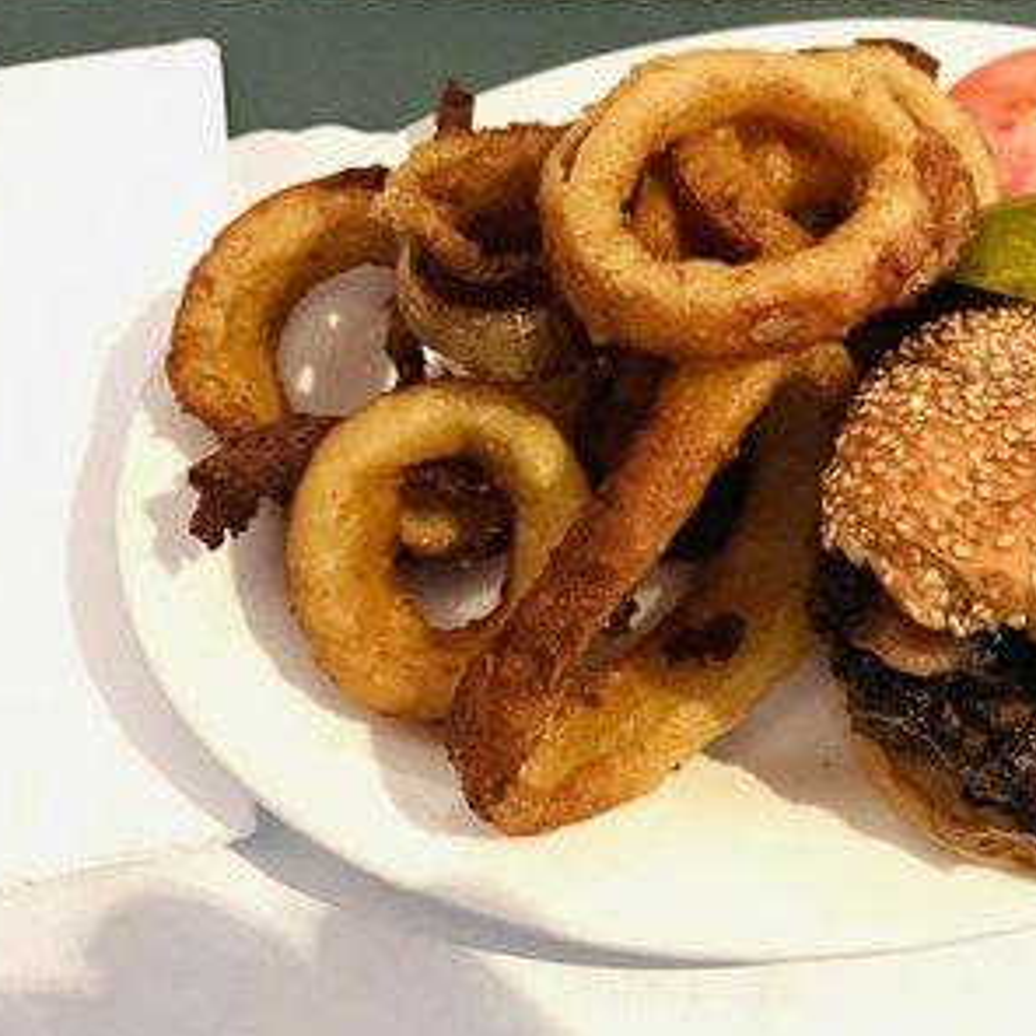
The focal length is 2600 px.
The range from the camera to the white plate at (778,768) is 53cm.
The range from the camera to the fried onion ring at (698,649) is 51cm.
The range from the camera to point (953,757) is 49cm.
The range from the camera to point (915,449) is 50cm.
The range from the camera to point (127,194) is 61cm.
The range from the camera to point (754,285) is 50cm.
